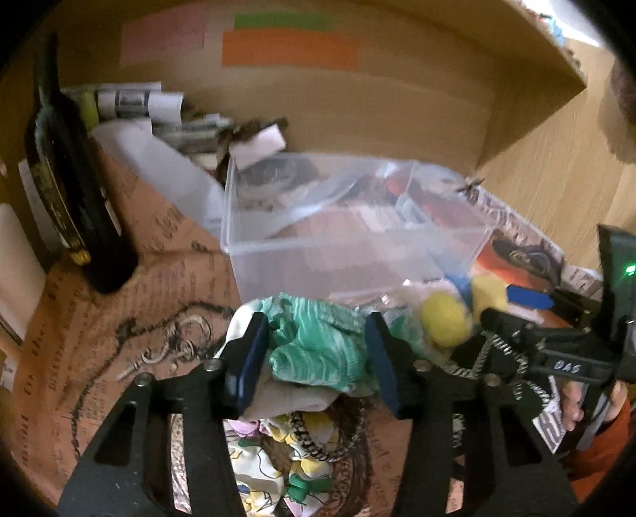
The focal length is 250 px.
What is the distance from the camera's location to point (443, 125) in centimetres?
37.8

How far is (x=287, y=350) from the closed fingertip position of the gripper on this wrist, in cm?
3.6

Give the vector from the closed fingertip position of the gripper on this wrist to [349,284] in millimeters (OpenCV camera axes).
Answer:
(28, -10, 80)

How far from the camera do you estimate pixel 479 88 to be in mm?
319

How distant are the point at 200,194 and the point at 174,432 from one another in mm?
240

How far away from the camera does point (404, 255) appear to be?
0.654ft

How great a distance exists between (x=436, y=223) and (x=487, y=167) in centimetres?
28.8

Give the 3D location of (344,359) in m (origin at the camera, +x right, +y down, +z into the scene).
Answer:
(0.013, 0.049, 0.109)

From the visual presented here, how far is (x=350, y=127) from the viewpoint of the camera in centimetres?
36.5

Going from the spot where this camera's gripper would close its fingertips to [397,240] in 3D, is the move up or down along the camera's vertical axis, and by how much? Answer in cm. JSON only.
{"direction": "up", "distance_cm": 4.8}

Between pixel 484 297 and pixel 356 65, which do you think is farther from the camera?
pixel 356 65

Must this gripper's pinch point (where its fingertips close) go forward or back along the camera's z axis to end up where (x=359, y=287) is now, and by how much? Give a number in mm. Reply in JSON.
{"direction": "forward", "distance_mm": 86}

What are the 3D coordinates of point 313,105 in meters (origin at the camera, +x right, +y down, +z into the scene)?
(-0.007, -0.237, 0.330)

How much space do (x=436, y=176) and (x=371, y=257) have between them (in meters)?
0.38

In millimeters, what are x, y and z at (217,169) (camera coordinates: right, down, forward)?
(-128, -112, 280)

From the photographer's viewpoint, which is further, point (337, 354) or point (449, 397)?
point (337, 354)

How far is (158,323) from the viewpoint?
0.17 m

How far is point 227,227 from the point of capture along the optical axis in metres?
0.16

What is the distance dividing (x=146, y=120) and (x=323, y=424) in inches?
12.29

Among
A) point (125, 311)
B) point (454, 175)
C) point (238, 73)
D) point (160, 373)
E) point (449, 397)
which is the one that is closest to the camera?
point (449, 397)

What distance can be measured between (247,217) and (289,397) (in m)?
0.23

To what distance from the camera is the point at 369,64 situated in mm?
291

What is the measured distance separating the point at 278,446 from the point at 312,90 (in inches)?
16.59

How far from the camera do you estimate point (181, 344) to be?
16.4 cm

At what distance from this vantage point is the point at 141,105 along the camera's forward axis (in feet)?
0.55

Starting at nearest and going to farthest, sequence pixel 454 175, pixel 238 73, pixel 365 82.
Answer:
pixel 238 73 → pixel 365 82 → pixel 454 175
